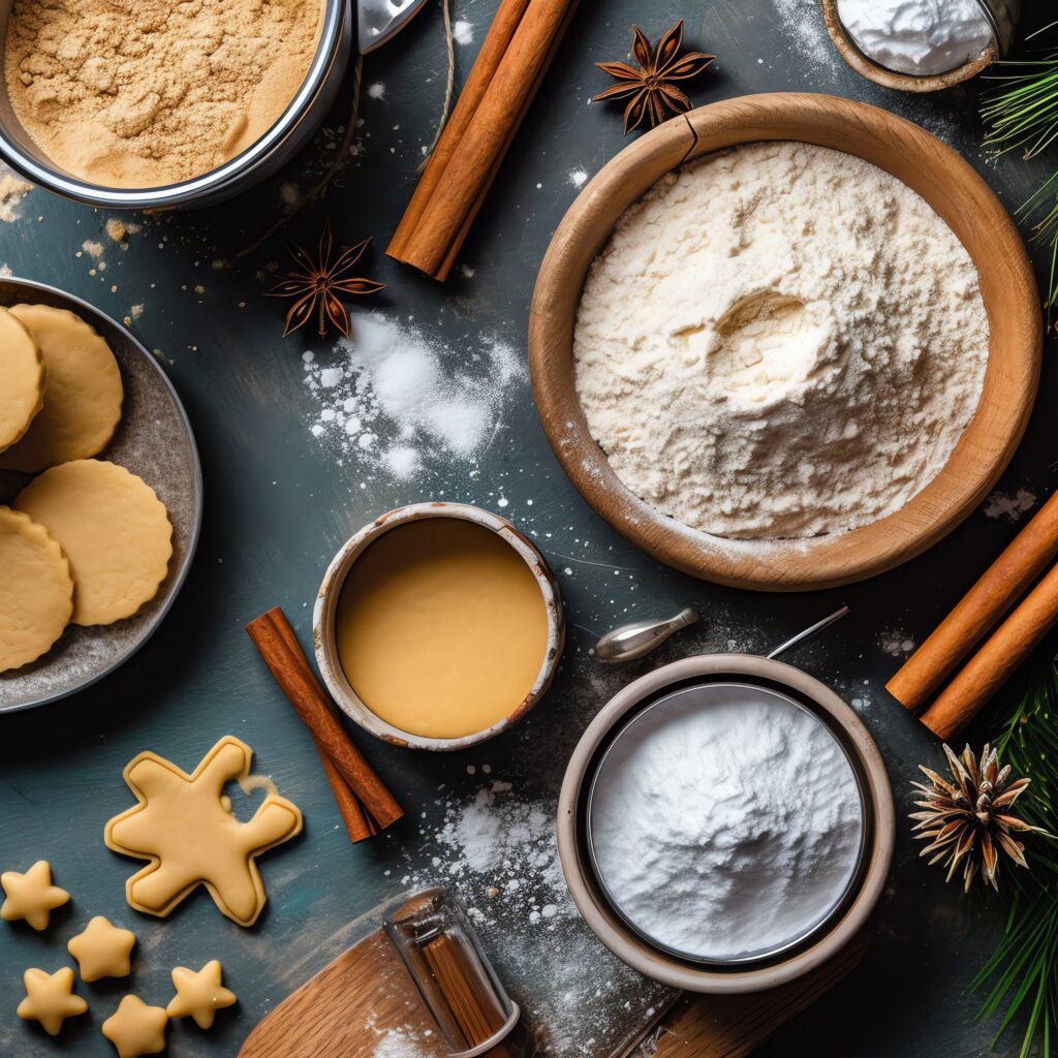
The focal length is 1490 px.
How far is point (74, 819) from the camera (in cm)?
59.5
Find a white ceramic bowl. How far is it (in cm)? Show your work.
Pixel: (818, 939)
Edge pixels: (599, 936), (856, 717)
Size in the image = √((856 - 599)² + (936 - 717)²) = 338 px
Real size ≈ 11.9 cm
Distance = focal length · real size / size in the image = 1490 · 11.9 / 338 = 52.5 cm
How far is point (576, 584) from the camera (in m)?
0.579
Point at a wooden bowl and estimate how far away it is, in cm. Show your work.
Pixel: (939, 194)
Edge pixels: (529, 351), (1041, 325)
Size in the image = √((1041 - 529)² + (351 - 325)²) = 513 px
Real size ≈ 18.4 cm
Distance = focal length · real size / size in the image = 1490 · 18.4 / 513 = 53.4 cm
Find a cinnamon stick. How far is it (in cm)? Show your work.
Pixel: (318, 714)
Edge pixels: (259, 617), (389, 825)
Size in the image = √((389 - 259)² + (825 - 617)²) = 245 px
Real size ≈ 9.4 cm
Distance = focal length · real size / size in the image = 1490 · 9.4 / 245 = 57.2 cm
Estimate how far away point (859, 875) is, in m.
0.527
